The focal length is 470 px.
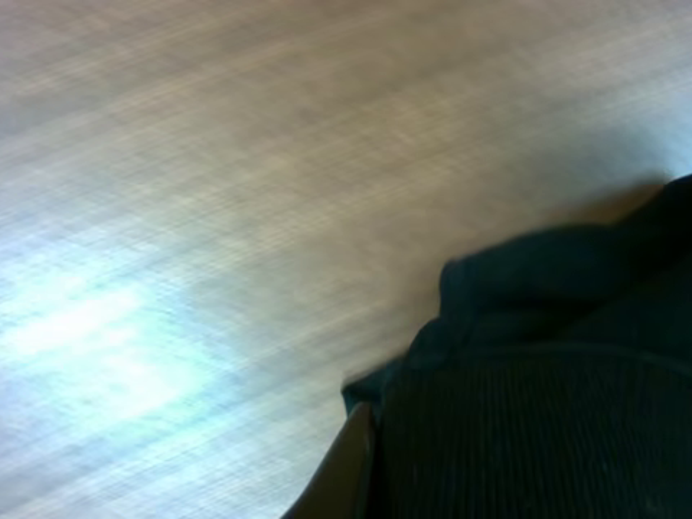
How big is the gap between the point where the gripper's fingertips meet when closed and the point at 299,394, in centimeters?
10.9

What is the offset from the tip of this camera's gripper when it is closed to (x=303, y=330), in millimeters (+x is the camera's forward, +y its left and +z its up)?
(104, 25, 4)

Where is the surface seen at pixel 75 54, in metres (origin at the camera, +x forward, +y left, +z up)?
(0.207, 0.114, 0.087)

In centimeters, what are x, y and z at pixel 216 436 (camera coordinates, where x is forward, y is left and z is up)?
(19.8, 5.3, -7.3)

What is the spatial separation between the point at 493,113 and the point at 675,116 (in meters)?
0.084

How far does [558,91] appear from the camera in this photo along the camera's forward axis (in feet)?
0.657

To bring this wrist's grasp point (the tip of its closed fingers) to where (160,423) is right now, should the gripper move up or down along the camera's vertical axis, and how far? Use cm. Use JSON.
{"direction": "down", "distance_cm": 3.4}

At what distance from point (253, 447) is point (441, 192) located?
0.438 ft

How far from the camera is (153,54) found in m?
0.206

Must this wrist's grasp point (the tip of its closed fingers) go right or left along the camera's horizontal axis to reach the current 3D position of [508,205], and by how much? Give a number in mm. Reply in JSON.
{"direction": "right", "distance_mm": 63}

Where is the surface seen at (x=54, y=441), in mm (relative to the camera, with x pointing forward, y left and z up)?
(200, 118, -74)

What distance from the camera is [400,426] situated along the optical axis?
80 millimetres

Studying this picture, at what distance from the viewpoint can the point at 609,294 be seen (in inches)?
7.34

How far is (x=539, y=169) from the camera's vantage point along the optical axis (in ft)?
0.653

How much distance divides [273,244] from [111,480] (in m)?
0.117

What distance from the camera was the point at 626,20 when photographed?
201 mm

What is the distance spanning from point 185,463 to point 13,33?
19.4 centimetres

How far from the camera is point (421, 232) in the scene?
19.9cm

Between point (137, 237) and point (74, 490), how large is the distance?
0.349 ft

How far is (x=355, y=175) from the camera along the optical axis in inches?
7.92

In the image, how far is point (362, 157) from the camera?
0.661ft

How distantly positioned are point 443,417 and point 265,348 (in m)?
0.129
